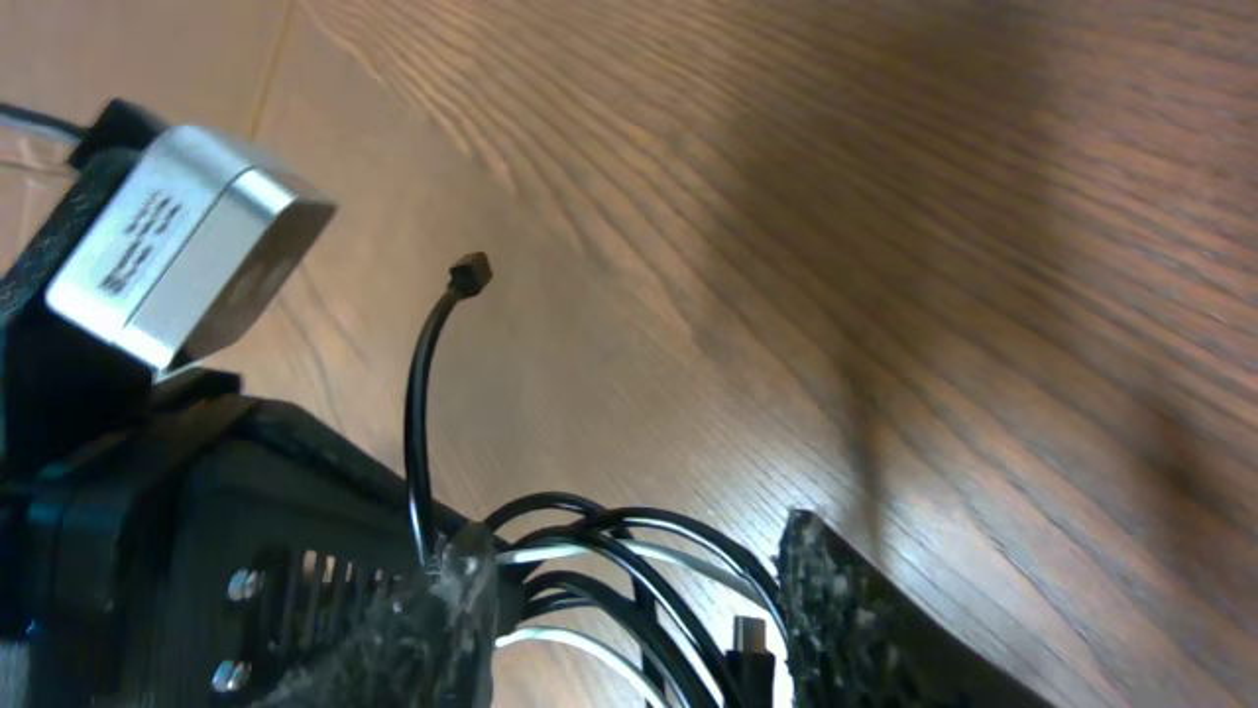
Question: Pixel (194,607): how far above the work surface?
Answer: Approximately 7.5 inches

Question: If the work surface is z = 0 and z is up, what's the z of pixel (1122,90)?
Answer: Approximately 0.0 inches

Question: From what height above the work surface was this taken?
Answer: Approximately 8.9 inches

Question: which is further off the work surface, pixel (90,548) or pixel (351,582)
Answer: Pixel (90,548)

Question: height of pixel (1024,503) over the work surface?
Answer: Approximately 0.0 inches

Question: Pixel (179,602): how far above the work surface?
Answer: Approximately 7.6 inches

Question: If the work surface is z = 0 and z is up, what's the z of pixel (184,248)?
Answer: Approximately 7.8 inches

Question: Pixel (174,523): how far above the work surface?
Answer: Approximately 7.6 inches

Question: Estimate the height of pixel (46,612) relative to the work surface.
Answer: Approximately 8.3 inches

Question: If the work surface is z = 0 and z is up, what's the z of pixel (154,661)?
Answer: Approximately 7.6 inches

